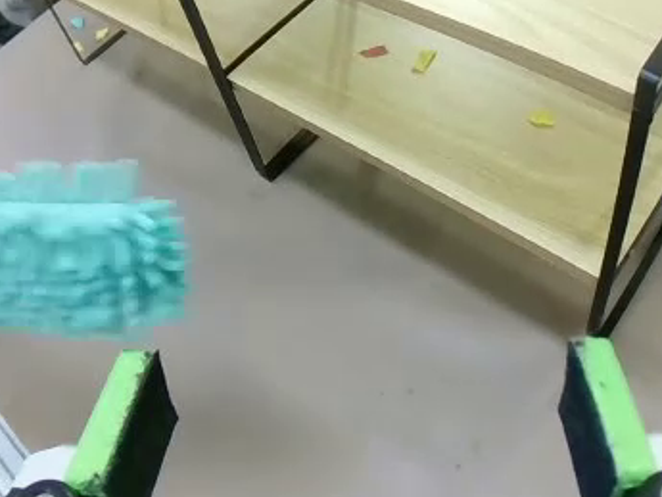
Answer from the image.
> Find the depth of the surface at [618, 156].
516mm.
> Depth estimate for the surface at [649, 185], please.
About 492mm from the camera.
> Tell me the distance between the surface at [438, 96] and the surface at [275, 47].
181mm or so.
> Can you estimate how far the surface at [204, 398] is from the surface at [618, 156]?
Estimated: 434mm.
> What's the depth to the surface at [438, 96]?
It's about 586mm away.
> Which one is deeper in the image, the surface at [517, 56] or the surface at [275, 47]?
The surface at [275, 47], it's more distant.
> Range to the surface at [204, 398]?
Estimated at 655mm.
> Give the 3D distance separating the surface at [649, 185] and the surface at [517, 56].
Around 206mm, point to point.
